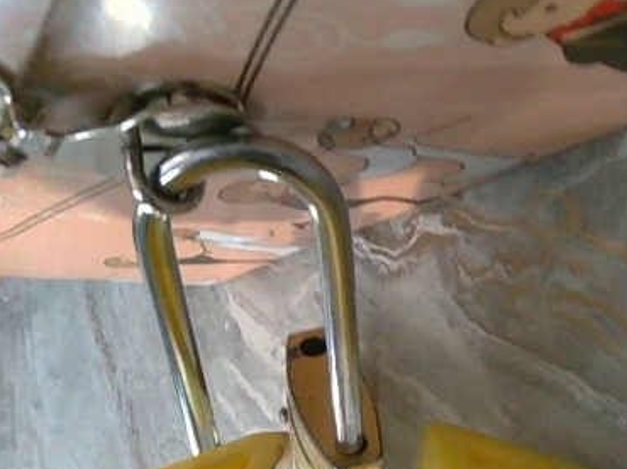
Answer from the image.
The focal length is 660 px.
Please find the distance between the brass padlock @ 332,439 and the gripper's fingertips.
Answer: Distance is 14 millimetres.
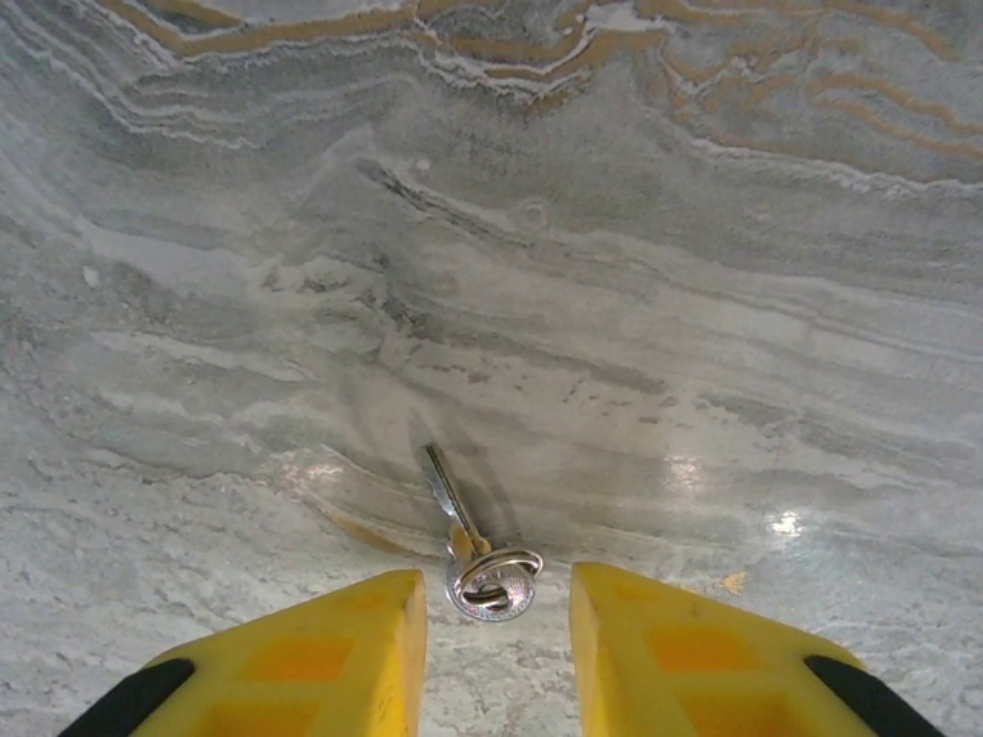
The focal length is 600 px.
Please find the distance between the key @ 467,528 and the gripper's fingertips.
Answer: Distance is 12 millimetres.
